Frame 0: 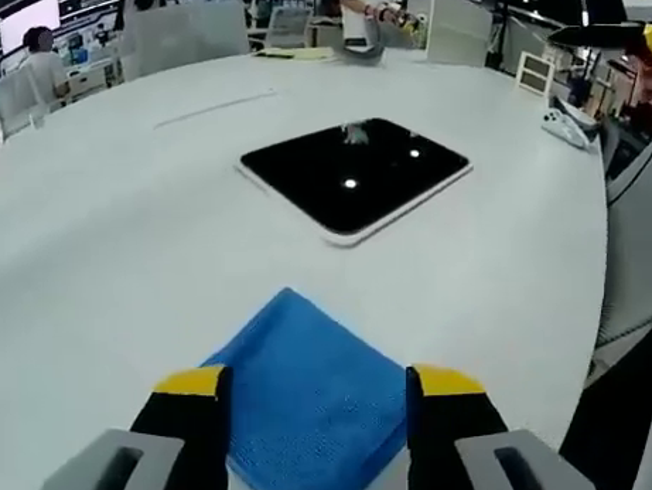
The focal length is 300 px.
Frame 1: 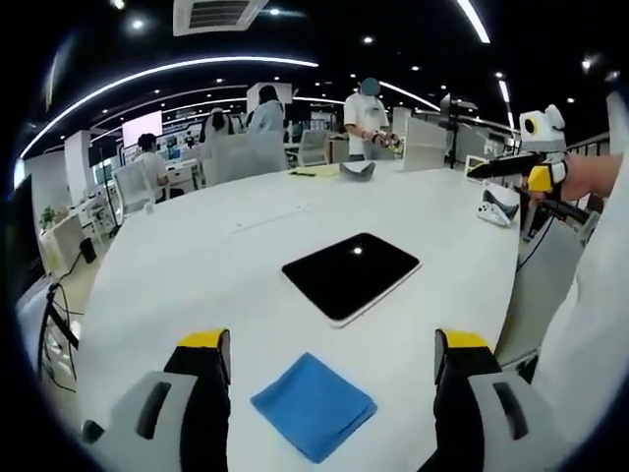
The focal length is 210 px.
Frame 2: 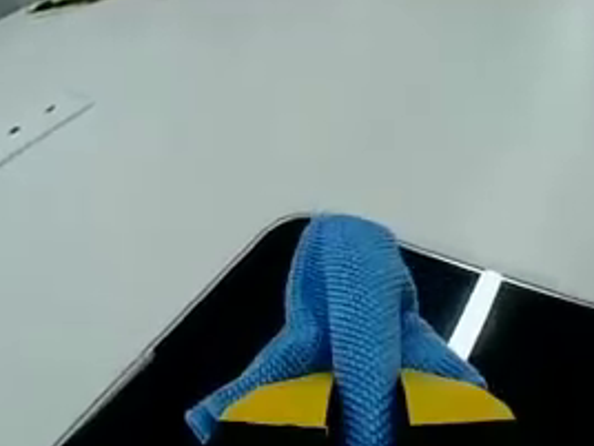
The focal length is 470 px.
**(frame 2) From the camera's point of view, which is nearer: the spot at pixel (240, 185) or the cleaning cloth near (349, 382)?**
The cleaning cloth near (349, 382)

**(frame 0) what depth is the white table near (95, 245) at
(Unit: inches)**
7.8 in

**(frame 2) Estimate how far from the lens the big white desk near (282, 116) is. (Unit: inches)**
10.7 in

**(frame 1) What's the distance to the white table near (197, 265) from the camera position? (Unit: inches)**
14.7 in

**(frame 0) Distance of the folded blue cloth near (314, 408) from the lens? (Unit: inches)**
4.8 in

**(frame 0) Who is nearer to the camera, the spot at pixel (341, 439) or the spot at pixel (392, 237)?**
The spot at pixel (341, 439)

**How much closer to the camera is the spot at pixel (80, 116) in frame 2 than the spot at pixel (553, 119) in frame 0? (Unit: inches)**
8.3 in

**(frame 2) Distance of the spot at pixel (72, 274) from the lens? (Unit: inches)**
7.5 in

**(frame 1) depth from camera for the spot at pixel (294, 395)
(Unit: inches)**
6.6 in

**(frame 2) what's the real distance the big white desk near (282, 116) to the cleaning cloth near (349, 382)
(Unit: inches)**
7.7 in

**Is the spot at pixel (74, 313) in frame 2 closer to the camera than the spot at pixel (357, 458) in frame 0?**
No

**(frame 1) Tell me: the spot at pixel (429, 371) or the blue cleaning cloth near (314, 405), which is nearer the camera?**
The blue cleaning cloth near (314, 405)

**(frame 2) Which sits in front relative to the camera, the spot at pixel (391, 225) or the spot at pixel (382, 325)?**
The spot at pixel (382, 325)

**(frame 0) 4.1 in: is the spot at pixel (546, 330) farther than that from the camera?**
Yes

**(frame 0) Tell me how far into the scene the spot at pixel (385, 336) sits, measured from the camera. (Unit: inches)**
6.5 in

